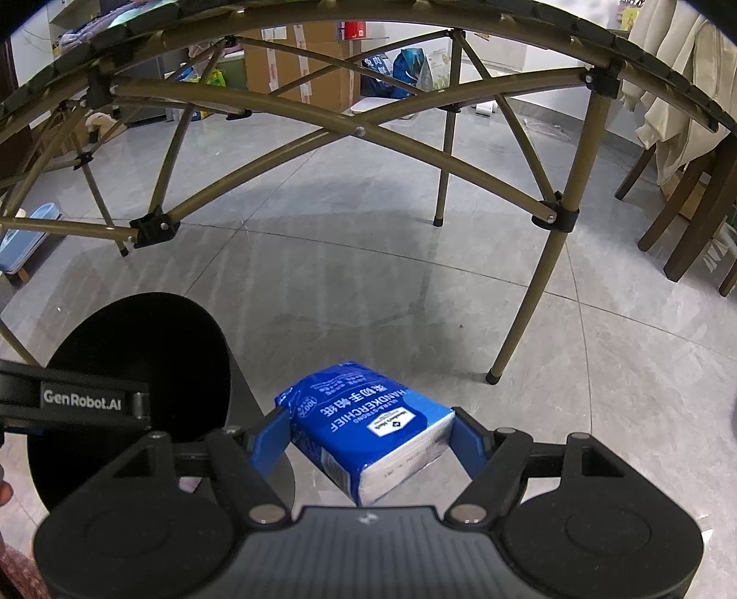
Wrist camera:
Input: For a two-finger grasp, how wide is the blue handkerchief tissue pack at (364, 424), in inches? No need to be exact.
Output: Probably around 2 inches.
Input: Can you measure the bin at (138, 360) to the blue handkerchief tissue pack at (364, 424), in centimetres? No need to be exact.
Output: Around 31 centimetres, point to point.
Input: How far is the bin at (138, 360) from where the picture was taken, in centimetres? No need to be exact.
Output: It's about 31 centimetres away.
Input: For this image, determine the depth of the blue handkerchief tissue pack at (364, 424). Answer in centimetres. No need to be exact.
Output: 12 centimetres.
